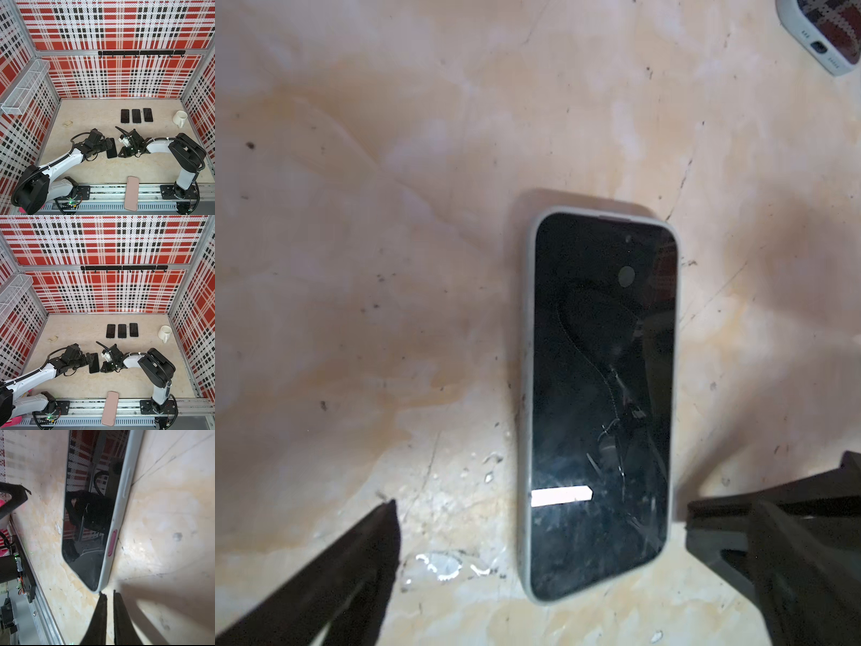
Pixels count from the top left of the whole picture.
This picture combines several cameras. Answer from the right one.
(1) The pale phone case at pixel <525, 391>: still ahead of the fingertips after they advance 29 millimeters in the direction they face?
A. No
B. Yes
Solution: B. Yes
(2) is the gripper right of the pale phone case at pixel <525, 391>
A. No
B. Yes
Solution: B. Yes
